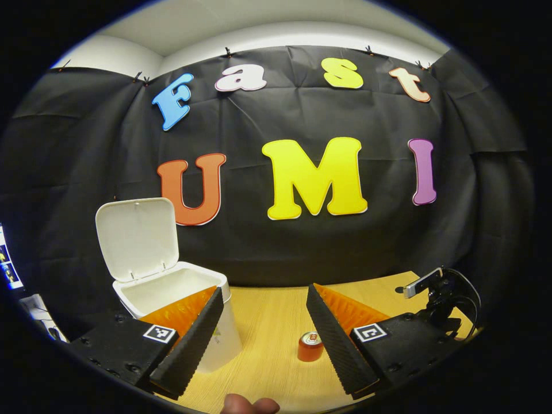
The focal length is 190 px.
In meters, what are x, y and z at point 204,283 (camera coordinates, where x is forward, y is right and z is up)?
(0.339, -0.151, -0.184)

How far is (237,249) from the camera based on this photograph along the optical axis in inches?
23.67

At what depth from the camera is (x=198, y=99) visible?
0.609 m

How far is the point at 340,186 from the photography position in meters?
0.558

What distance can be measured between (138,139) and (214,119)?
0.387 meters

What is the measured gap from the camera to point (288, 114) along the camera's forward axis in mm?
580

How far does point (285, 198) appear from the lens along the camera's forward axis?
572mm

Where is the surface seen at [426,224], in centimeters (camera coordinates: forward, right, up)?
(53.9, 59.2, -7.2)

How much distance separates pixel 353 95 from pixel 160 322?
0.860 meters

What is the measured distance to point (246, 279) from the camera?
0.631 m

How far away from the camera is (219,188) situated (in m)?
0.600

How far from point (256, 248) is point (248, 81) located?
0.752 metres

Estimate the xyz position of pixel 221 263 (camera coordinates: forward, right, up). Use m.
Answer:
(0.613, -0.197, -0.231)

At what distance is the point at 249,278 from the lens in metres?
0.629

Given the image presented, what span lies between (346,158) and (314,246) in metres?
0.343

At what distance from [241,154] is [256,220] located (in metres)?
0.257

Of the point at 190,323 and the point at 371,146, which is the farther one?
the point at 371,146

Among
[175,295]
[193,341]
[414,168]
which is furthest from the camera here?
[414,168]

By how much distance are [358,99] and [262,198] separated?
1.951ft

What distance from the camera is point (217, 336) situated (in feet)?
0.804

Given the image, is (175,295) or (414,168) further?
(414,168)

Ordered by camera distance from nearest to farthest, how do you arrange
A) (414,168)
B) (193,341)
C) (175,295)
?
1. (193,341)
2. (175,295)
3. (414,168)

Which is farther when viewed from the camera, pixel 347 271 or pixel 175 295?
pixel 347 271
